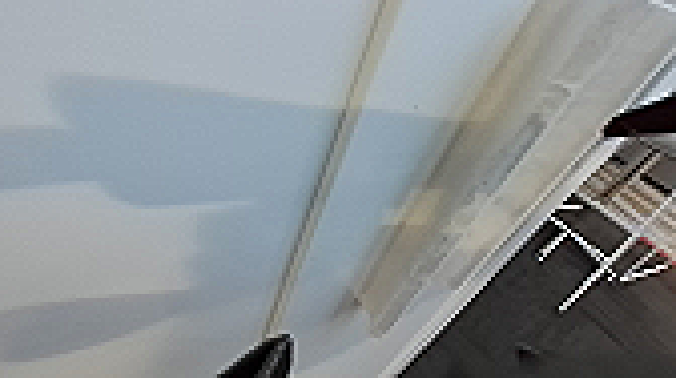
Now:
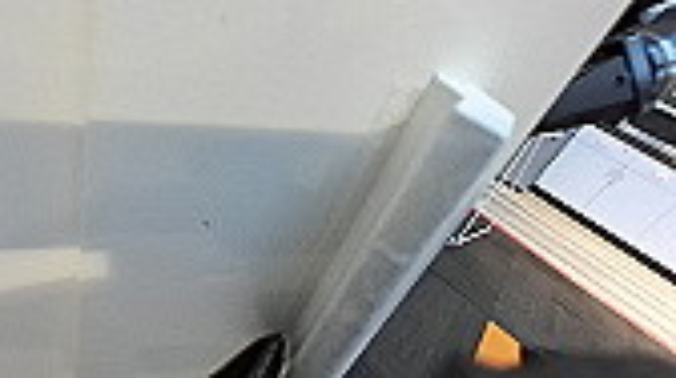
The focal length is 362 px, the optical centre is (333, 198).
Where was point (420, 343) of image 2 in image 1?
out of view
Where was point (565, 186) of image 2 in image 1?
out of view
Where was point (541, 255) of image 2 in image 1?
out of view
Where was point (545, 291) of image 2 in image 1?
out of view
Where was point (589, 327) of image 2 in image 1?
out of view
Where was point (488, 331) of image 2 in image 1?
out of view
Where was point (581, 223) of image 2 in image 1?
out of view
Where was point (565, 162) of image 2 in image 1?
out of view
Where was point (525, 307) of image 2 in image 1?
out of view
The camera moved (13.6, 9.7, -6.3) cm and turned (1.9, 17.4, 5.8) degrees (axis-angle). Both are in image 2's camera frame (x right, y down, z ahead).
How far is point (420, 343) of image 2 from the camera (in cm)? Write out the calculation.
Same point in image 1: out of view, so can't triangulate
Depth by eye: about 148.6 cm
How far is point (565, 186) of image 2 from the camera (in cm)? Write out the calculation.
Same point in image 1: out of view, so can't triangulate
Depth by eye: about 315.9 cm
